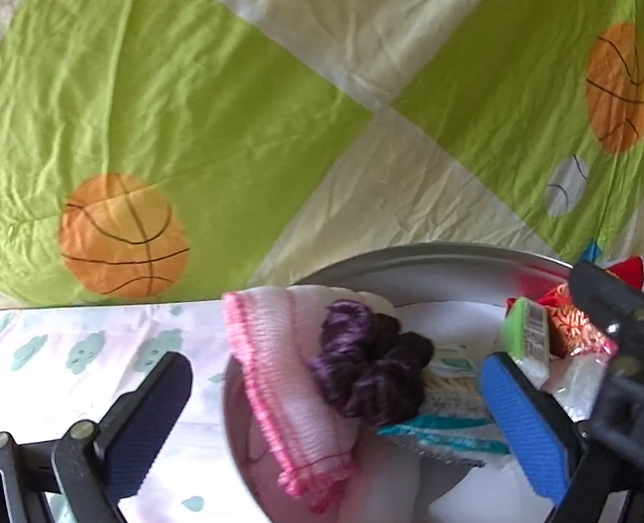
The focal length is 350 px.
I need to know: is the spot at pixel 183,283 nearer the camera than the spot at pixel 517,294 is?
Answer: no
in the picture how much farther away the spot at pixel 326,137 is than the spot at pixel 557,393
Answer: approximately 4.8 in
Of the spot at pixel 527,240 and the spot at pixel 386,260, is the latter farther from the camera?
Answer: no
